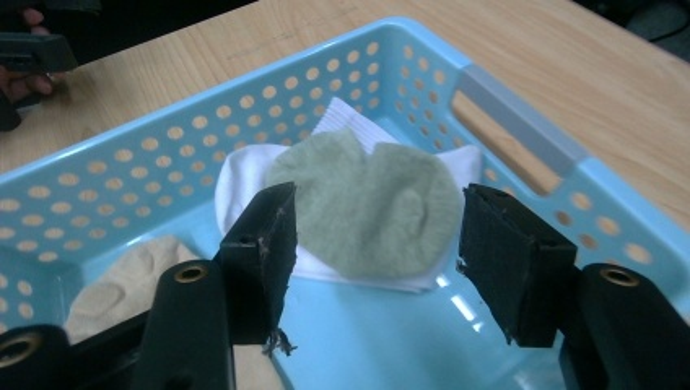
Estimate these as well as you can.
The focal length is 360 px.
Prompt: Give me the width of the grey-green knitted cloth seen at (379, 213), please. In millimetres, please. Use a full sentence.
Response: To fit around the grey-green knitted cloth seen at (379, 213), the fingers should spread 78 mm.

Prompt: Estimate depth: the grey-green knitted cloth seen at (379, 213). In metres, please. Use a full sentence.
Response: The estimated depth of the grey-green knitted cloth seen at (379, 213) from the camera is 0.206 m.

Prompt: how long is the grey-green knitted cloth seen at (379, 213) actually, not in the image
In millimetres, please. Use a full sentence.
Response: At full length, the grey-green knitted cloth seen at (379, 213) measures close to 119 mm.

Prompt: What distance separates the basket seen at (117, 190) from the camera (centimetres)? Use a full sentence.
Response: The basket seen at (117, 190) lies at roughly 21.0 cm from the camera.

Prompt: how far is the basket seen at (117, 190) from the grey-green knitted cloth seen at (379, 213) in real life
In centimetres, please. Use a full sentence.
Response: The grey-green knitted cloth seen at (379, 213) and the basket seen at (117, 190) sit about 15.7 cm from each other.

